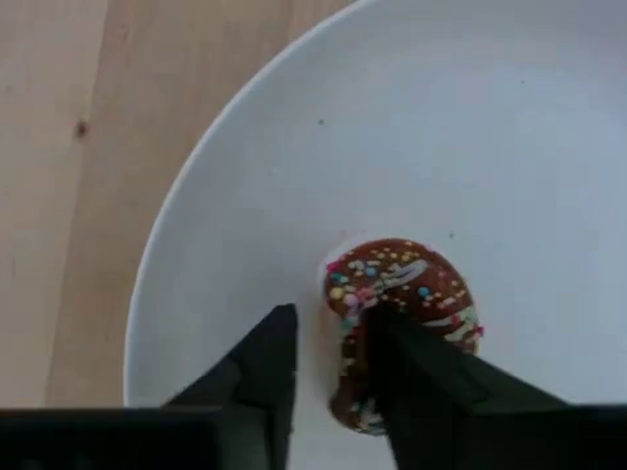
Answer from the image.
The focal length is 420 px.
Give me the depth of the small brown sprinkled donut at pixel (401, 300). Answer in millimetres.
102 mm
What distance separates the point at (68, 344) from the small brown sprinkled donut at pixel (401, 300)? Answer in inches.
4 in
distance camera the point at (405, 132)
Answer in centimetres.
12 cm
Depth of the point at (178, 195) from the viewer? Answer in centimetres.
10 cm
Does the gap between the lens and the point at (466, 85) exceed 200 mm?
no
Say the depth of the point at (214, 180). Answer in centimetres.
10 cm
